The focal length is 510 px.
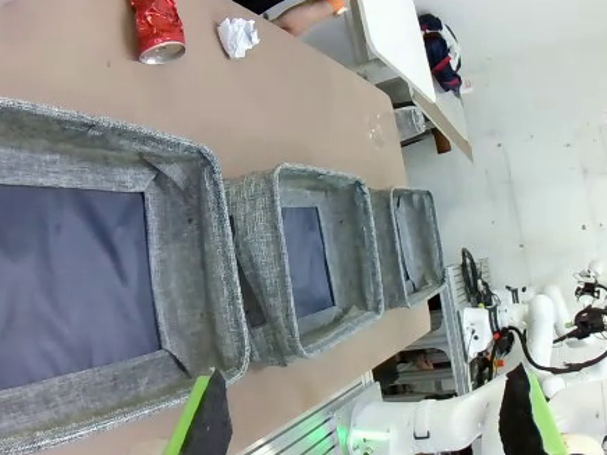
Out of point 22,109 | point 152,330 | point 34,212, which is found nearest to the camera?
point 22,109

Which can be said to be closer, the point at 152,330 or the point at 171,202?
the point at 152,330

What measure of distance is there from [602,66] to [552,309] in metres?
2.219

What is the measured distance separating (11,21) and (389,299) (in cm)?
70.6

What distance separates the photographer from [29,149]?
14.55 inches

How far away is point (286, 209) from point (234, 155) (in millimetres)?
116

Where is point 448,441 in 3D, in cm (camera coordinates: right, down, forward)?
(29.0, 43.3, 92.5)

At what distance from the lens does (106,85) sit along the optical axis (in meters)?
0.470

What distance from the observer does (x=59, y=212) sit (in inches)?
15.60

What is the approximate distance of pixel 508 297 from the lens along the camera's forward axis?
240.4 cm

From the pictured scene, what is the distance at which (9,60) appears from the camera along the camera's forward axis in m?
0.372

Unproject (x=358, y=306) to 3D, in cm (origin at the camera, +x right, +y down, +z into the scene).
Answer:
(8.6, 12.5, 78.6)

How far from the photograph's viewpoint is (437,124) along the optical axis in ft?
8.313

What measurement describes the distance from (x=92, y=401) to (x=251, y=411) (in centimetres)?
23.0

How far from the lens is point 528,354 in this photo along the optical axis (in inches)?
74.18

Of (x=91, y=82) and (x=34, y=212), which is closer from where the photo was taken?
(x=34, y=212)

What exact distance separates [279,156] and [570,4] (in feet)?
9.123

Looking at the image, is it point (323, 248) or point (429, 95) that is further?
point (429, 95)

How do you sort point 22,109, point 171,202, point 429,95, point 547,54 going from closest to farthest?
point 22,109
point 171,202
point 429,95
point 547,54

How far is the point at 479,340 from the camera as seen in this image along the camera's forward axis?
2.042 meters

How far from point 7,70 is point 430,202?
0.900 m

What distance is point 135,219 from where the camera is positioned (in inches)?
18.58

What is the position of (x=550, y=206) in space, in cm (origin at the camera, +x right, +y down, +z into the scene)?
(177.9, -16.6, 334.4)
